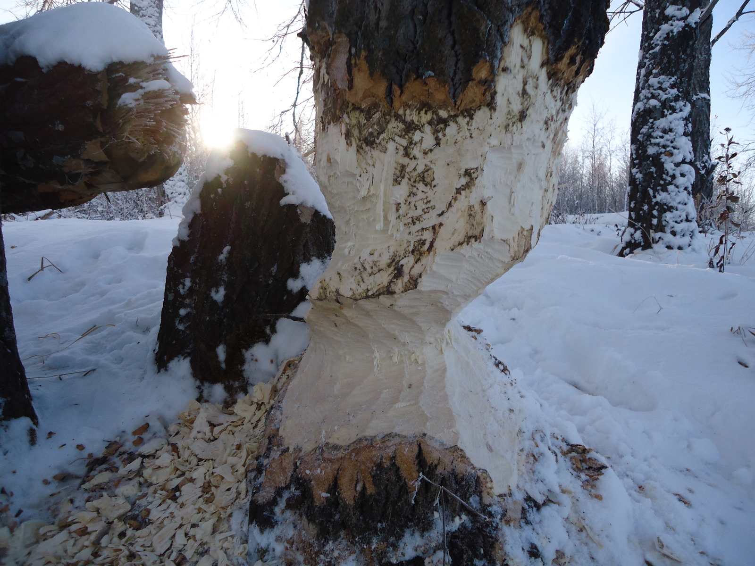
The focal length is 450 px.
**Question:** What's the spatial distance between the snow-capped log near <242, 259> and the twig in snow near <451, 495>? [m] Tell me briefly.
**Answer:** Around 0.681 meters, point to point.

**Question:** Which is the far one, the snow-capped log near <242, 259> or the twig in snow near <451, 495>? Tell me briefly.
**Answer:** The snow-capped log, by depth.

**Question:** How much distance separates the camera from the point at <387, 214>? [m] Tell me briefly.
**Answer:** 0.705 meters or so.

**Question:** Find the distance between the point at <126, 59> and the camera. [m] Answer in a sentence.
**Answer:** The camera is 0.855 meters from the point at <126, 59>.

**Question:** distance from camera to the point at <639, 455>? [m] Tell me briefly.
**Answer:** Approximately 0.849 meters.

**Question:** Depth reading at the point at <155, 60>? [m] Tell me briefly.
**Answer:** Roughly 0.884 meters.

